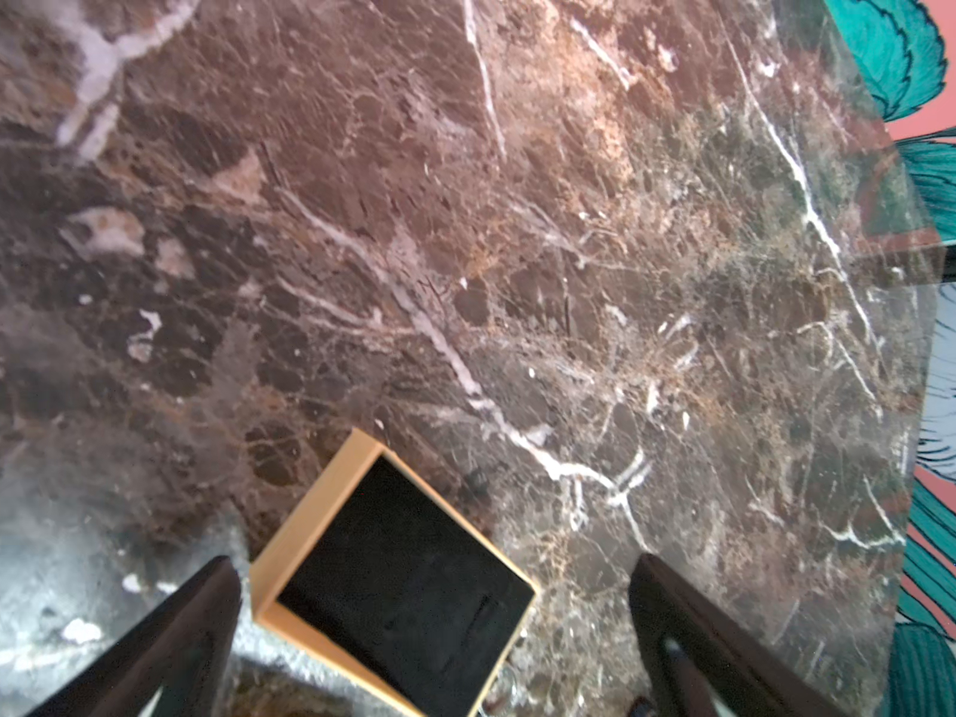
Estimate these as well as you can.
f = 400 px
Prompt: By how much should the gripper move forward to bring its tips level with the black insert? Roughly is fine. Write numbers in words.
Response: one centimetre

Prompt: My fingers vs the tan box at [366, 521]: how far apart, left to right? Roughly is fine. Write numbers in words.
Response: left two centimetres

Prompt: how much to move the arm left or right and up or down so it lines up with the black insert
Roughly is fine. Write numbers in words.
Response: left one centimetre; down two centimetres

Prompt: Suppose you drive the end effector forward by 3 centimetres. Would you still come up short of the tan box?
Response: no

